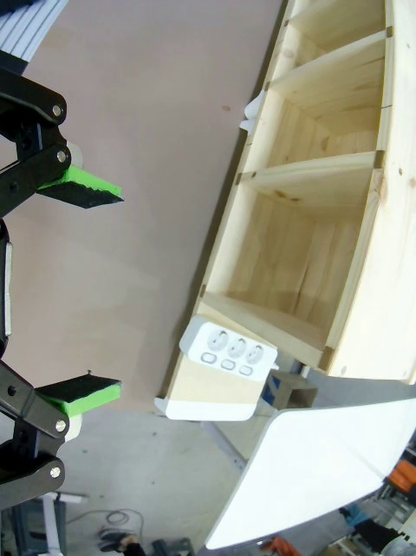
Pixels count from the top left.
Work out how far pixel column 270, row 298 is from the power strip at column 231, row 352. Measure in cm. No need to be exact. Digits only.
12
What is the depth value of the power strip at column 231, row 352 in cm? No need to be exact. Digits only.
52
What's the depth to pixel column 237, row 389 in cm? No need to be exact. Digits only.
59
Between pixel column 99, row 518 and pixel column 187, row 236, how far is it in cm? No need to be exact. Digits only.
212
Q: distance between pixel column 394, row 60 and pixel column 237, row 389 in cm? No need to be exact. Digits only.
59
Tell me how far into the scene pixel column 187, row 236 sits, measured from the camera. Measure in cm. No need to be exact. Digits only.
54
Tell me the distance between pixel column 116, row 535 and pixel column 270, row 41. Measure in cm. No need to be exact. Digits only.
273
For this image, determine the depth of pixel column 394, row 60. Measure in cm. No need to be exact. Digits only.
24
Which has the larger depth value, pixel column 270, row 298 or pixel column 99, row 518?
pixel column 99, row 518
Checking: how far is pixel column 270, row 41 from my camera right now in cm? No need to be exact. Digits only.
53
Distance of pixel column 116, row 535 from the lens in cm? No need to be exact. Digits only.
167
